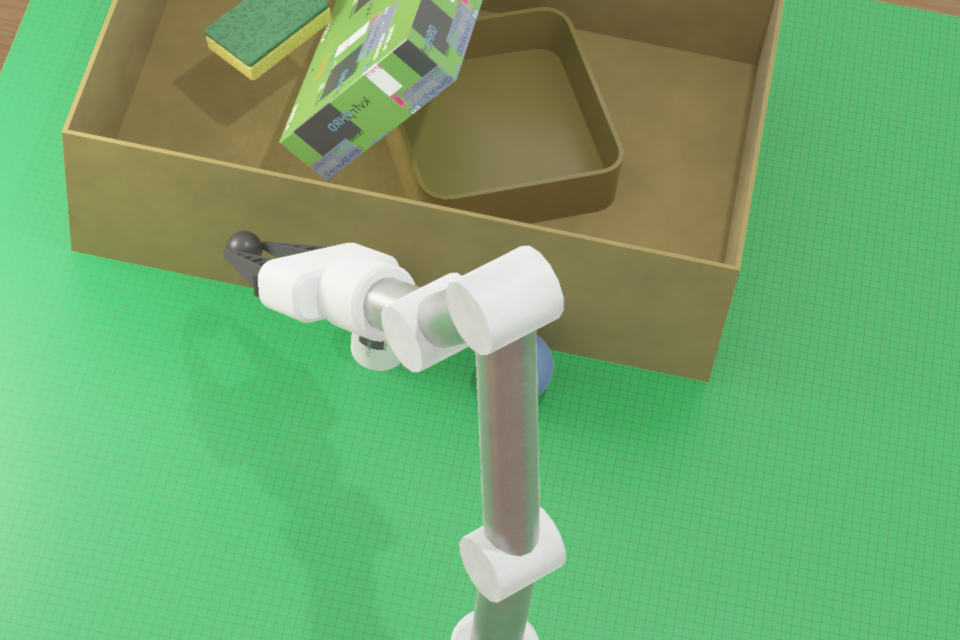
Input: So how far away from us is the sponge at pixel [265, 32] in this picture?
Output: 2.32 m
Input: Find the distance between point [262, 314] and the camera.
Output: 2.27 m
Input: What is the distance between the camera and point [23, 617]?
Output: 2.07 m
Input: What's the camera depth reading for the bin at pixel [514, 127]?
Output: 2.42 m
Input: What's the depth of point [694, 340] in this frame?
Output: 2.22 m
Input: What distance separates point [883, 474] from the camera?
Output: 2.23 m
